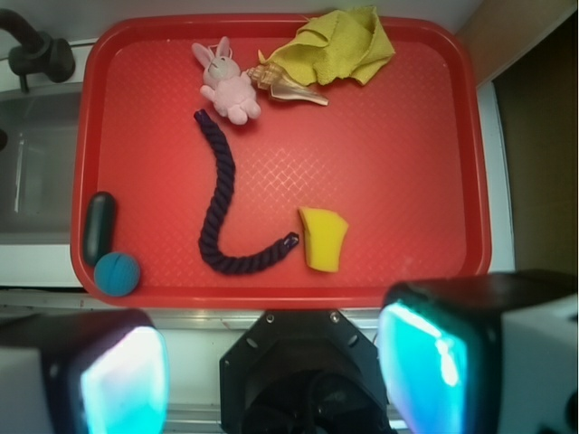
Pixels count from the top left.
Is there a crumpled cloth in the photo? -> Yes, there is.
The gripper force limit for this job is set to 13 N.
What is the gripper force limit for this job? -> 13 N
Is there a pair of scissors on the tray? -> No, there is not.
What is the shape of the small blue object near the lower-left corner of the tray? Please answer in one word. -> Round
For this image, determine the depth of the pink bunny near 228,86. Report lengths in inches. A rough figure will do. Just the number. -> 11
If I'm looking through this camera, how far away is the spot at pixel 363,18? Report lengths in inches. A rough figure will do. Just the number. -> 11
